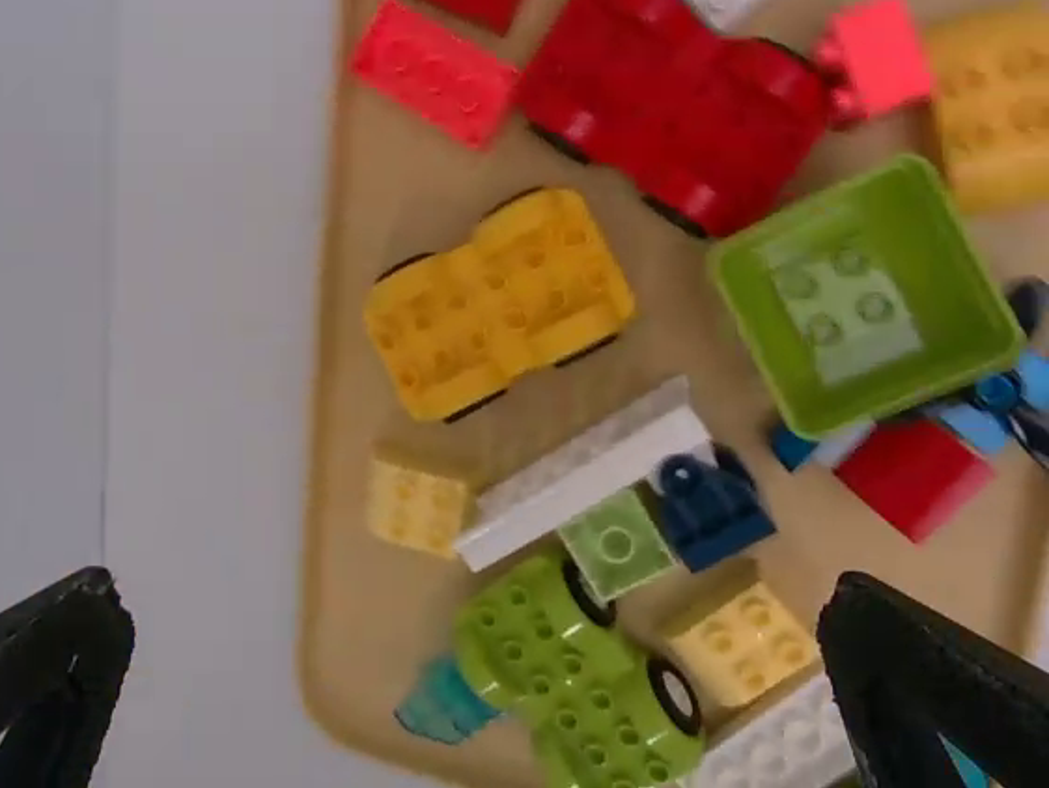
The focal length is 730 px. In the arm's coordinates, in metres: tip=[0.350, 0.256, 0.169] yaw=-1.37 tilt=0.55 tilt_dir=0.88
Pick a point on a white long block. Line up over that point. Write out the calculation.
White long block: at (583, 471)
Going straight down, the gripper lands at: (637, 439)
Gap right in the image: about -0.018 m
Gap up in the image: about -0.012 m
Image right, in the arm's axes = (cos(yaw), sin(yaw)) = (cos(-1.37), sin(-1.37)) = (0.199, -0.980)
Image up, in the arm's axes = (-sin(yaw), cos(yaw)) = (0.980, 0.199)
Move = gap right * image right + gap up * image up = -0.018 * (0.199, -0.980) + (-0.012) * (0.980, 0.199) = (-0.015, 0.015) m
Target = tip + move = (0.350, 0.256) + (-0.015, 0.015) = (0.335, 0.271) m
Distance to move = sqrt((-0.015)^2 + 0.015^2) = 0.021 m
Lined up before moving (within 0.02 m)? 0.021 >= 0.02, so no
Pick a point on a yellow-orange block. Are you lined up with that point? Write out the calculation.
Yellow-orange block: at (993, 101)
Going straight down, the gripper lands at: (637, 439)
Gap right in the image: about 0.103 m
Gap up in the image: about 0.103 m
Image right, in the arm's axes = (cos(yaw), sin(yaw)) = (cos(-1.37), sin(-1.37)) = (0.199, -0.980)
Image up, in the arm's axes = (-sin(yaw), cos(yaw)) = (0.980, 0.199)
Move = gap right * image right + gap up * image up = 0.103 * (0.199, -0.980) + 0.103 * (0.980, 0.199) = (0.121, -0.080) m
Target = tip + move = (0.350, 0.256) + (0.121, -0.080) = (0.471, 0.176) m
Distance to move = sqrt(0.121^2 + (-0.080)^2) = 0.145 m
Lined up (within 0.02 m)? 0.145 >= 0.02, so no
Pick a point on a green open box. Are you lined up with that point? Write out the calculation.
Green open box: at (863, 294)
Going straight down, the gripper lands at: (637, 439)
Gap right in the image: about 0.067 m
Gap up in the image: about 0.045 m
Image right, in the arm's axes = (cos(yaw), sin(yaw)) = (cos(-1.37), sin(-1.37)) = (0.199, -0.980)
Image up, in the arm's axes = (-sin(yaw), cos(yaw)) = (0.980, 0.199)
Move = gap right * image right + gap up * image up = 0.067 * (0.199, -0.980) + 0.045 * (0.980, 0.199) = (0.057, -0.057) m
Target = tip + move = (0.350, 0.256) + (0.057, -0.057) = (0.407, 0.199) m
Distance to move = sqrt(0.057^2 + (-0.057)^2) = 0.081 m
Lined up (within 0.02 m)? 0.081 >= 0.02, so no
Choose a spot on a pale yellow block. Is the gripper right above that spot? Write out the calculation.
Pale yellow block: at (417, 501)
Going straight down, the gripper lands at: (637, 439)
Gap right in the image: about -0.088 m
Gap up in the image: about -0.032 m
Image right, in the arm's axes = (cos(yaw), sin(yaw)) = (cos(-1.37), sin(-1.37)) = (0.199, -0.980)
Image up, in the arm's axes = (-sin(yaw), cos(yaw)) = (0.980, 0.199)
Move = gap right * image right + gap up * image up = -0.088 * (0.199, -0.980) + (-0.032) * (0.980, 0.199) = (-0.049, 0.080) m
Target = tip + move = (0.350, 0.256) + (-0.049, 0.080) = (0.301, 0.336) m
Distance to move = sqrt((-0.049)^2 + 0.080^2) = 0.094 m
Lined up (within 0.02 m)? 0.094 >= 0.02, so no
